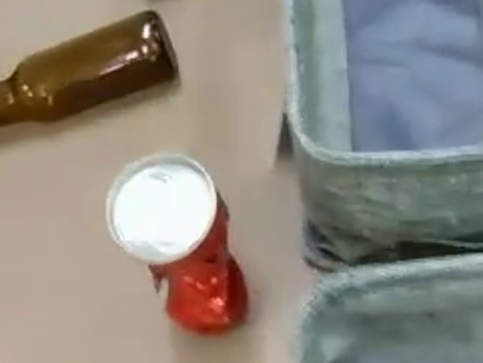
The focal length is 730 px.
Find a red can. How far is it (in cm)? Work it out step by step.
Location: (169, 215)
Opposite edges: (146, 265), (227, 221)
Size in the image = √((227 − 146)² + (265 − 221)²) = 92 px
True size ≈ 4.2 cm
Distance from the camera = focal length × true size / size in the image = 730 × 4.2 / 92 = 33.3 cm
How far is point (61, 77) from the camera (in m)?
0.53
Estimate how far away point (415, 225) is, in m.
0.34
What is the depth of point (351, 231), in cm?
37.4
